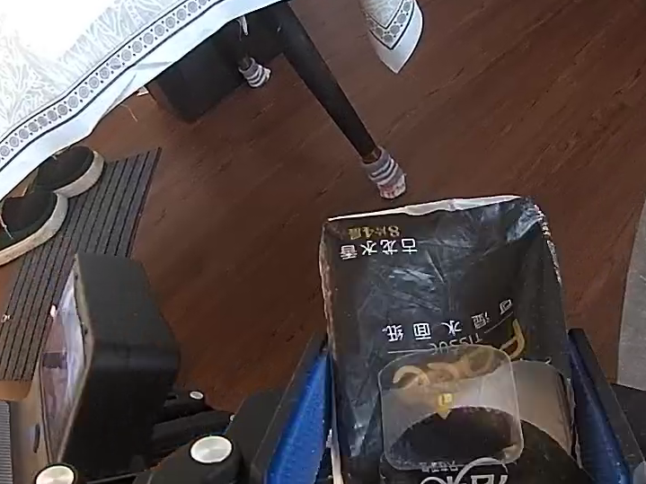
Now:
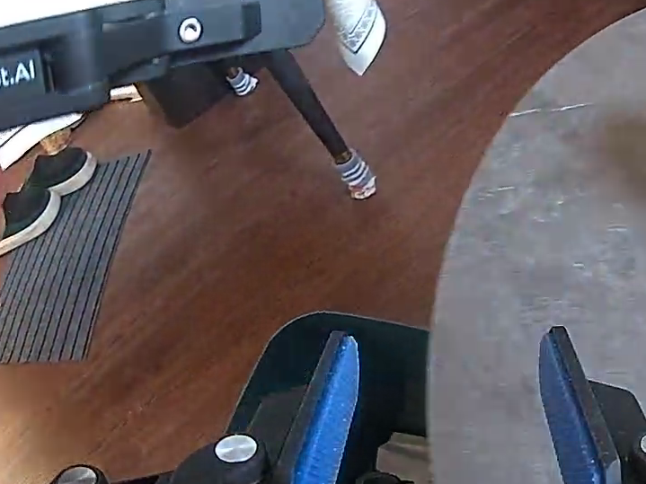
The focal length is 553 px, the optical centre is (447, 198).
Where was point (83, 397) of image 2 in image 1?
hidden
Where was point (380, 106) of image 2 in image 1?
[404, 97]
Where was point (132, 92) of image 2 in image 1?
[141, 88]
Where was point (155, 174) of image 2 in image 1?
[167, 173]
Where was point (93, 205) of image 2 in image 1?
[103, 207]
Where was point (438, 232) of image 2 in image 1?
hidden
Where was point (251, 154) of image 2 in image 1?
[268, 151]
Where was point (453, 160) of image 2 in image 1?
[485, 155]
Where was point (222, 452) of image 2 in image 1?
on the gripper
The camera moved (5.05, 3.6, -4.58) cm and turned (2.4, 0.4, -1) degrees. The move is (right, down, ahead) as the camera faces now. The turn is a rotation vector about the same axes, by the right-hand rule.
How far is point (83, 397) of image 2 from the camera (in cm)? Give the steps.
Match in image 1: hidden, so can't triangulate
Estimated depth ≈ 75.5 cm
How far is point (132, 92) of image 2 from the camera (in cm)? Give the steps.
Match in image 1: (141, 88)
Lens distortion: too large to triangulate
Estimated depth ≈ 138.9 cm
